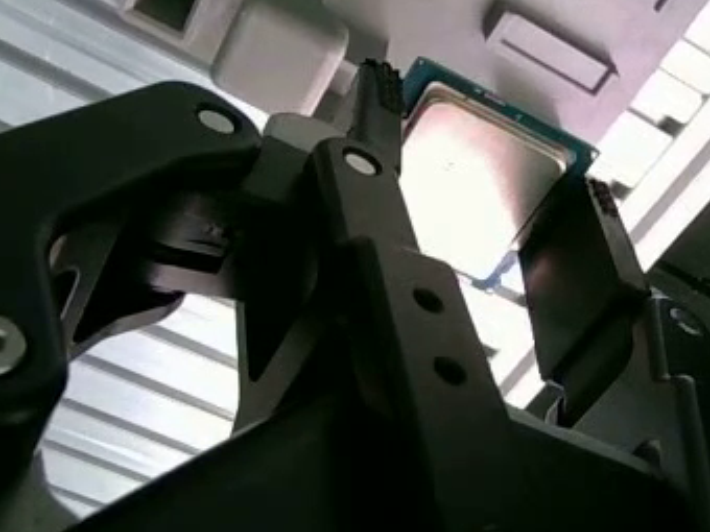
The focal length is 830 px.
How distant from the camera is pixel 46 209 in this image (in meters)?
0.085

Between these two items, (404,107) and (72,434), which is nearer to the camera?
(404,107)

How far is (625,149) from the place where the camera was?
1.249 ft

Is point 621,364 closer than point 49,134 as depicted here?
No

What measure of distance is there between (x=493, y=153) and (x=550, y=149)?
0.036 feet

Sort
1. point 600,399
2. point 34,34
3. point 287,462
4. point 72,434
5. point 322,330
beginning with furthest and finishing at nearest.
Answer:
1. point 72,434
2. point 34,34
3. point 600,399
4. point 322,330
5. point 287,462

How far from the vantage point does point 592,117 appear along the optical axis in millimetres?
365

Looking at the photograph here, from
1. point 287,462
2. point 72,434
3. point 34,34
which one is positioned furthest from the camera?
point 72,434

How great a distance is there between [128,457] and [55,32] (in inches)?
10.74

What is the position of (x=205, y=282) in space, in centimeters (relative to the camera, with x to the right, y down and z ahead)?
(-2.1, 0.2, 11.8)

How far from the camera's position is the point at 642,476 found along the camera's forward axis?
0.090 metres

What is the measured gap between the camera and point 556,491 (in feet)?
0.272

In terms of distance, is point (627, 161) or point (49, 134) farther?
point (627, 161)

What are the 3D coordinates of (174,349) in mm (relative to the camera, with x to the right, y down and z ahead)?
(-100, 46, 473)

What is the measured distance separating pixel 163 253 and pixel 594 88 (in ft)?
0.906

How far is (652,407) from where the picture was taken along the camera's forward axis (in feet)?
0.340

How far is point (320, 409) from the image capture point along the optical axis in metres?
0.082

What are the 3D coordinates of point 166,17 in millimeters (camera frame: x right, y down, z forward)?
(-73, -96, 321)

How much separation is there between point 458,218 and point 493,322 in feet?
0.965

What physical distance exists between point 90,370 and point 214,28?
22.7cm

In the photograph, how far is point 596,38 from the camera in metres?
0.343

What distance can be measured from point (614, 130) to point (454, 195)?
0.245 meters

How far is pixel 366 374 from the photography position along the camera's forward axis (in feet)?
0.277
